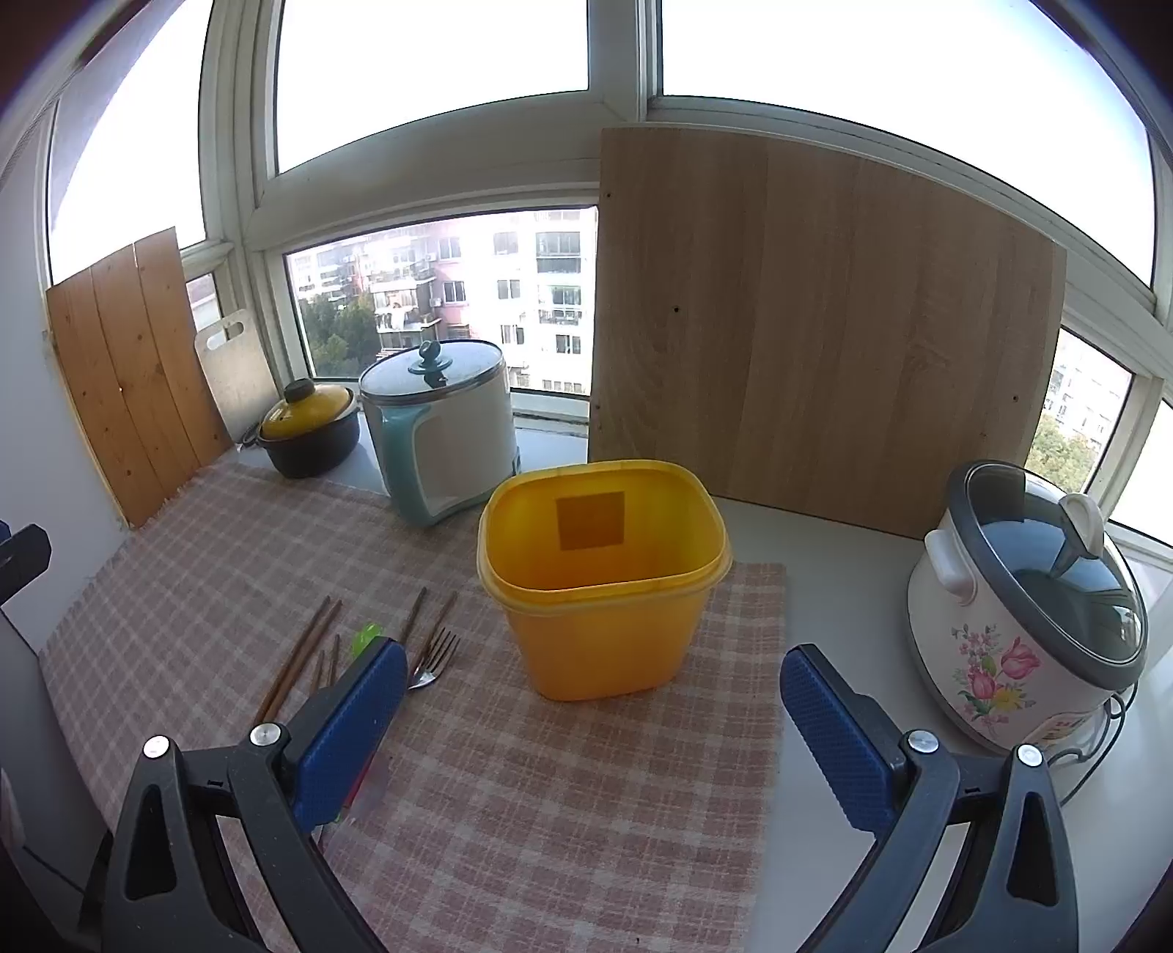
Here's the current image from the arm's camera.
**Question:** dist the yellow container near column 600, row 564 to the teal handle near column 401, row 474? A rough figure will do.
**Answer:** Around 21 cm.

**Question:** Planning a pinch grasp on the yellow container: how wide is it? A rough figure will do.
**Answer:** Around 13 cm.

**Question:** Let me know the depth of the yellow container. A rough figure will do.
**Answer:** Around 36 cm.

